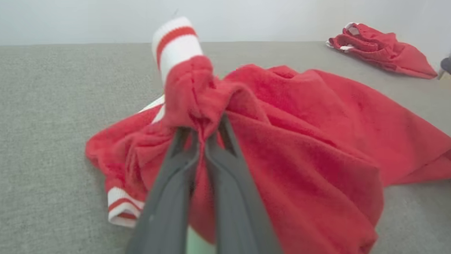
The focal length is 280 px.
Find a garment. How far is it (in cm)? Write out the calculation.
Position in the image: (374, 46)
Edges: (342, 32), (433, 69)
Size in pixels = sqrt((433 - 342)**2 + (69 - 32)**2) = 98 px
Real size ~ 18.7 cm
Distance = focal length * real size / size in pixels = 280 * 18.7 / 98 = 53.4 cm
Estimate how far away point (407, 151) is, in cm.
27.6
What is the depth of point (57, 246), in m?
0.160
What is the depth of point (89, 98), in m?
0.270
